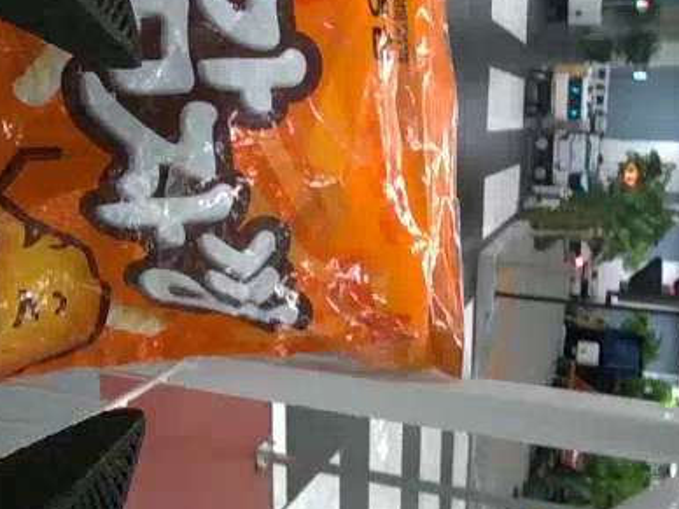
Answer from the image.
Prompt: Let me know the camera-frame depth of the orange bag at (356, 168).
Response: about 21.2 centimeters

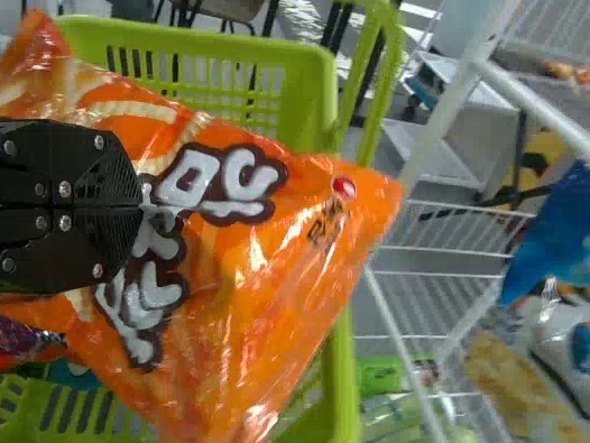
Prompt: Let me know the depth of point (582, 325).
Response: about 39.4 centimeters

